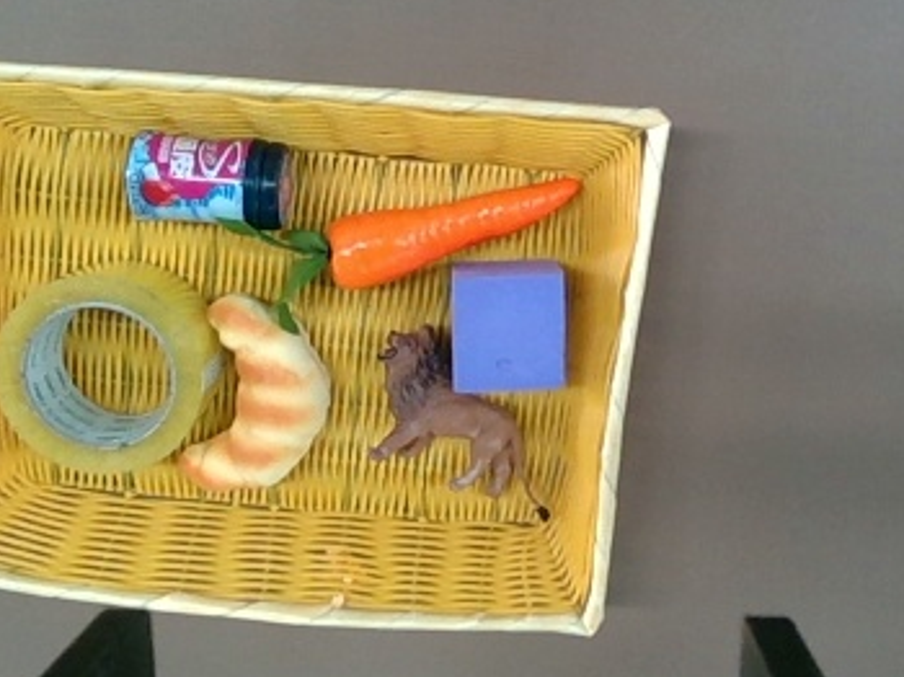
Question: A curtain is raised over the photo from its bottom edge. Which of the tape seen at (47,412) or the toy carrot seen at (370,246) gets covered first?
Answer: The tape.

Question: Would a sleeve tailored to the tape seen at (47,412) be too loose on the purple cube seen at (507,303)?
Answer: Yes.

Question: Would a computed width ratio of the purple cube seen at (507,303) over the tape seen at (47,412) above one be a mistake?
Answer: Yes.

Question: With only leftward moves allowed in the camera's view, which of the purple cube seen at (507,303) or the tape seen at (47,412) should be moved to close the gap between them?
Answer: The purple cube.

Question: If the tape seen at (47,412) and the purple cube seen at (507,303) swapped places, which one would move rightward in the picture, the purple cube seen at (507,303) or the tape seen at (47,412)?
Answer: The tape.

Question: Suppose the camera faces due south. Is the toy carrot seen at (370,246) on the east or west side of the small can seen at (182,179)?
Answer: West.

